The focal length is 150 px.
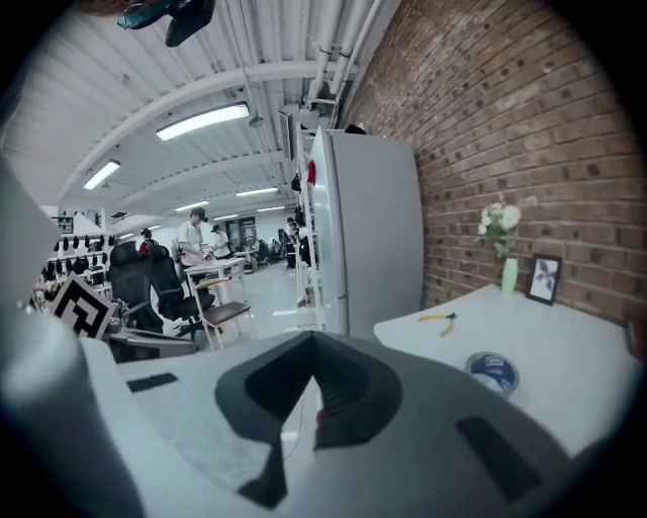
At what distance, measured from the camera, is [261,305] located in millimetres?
2253

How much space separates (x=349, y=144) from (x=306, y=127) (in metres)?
1.589

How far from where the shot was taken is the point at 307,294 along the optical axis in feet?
5.525

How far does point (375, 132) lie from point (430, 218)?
3.027 feet

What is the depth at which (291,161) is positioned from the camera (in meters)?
2.898

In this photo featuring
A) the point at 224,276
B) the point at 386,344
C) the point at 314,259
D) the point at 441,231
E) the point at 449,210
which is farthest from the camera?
the point at 224,276

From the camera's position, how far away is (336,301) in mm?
754

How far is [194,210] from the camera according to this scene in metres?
1.685

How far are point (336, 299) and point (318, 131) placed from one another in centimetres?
84.9

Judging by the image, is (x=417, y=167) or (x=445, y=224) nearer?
(x=445, y=224)

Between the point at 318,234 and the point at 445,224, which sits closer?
the point at 445,224

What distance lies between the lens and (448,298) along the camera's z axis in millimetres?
662

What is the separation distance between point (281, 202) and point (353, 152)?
318.2 centimetres

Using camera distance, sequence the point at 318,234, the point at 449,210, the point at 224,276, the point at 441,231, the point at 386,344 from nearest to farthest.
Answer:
1. the point at 386,344
2. the point at 449,210
3. the point at 441,231
4. the point at 318,234
5. the point at 224,276

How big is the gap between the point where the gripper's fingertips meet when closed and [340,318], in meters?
0.699

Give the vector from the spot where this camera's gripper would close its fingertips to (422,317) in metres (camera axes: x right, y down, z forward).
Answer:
(0.299, 0.111, 0.251)

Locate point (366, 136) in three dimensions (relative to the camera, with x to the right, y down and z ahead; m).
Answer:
(0.254, -0.619, 0.634)

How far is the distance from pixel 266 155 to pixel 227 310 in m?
2.904

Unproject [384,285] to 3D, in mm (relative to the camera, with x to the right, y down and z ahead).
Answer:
(356, 145, 751)

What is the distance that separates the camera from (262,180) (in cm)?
327.8

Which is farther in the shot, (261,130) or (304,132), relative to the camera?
(261,130)

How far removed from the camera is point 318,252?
3.600 feet

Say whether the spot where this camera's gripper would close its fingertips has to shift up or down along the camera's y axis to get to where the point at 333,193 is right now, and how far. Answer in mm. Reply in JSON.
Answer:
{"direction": "up", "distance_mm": 341}

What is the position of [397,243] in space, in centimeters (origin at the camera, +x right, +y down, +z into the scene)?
(41.9, -7.6, 73.1)

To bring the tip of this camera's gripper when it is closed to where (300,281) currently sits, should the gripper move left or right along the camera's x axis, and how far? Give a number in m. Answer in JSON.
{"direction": "left", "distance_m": 0.199}

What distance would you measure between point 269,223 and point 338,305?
331.1cm

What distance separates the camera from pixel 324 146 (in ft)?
2.012
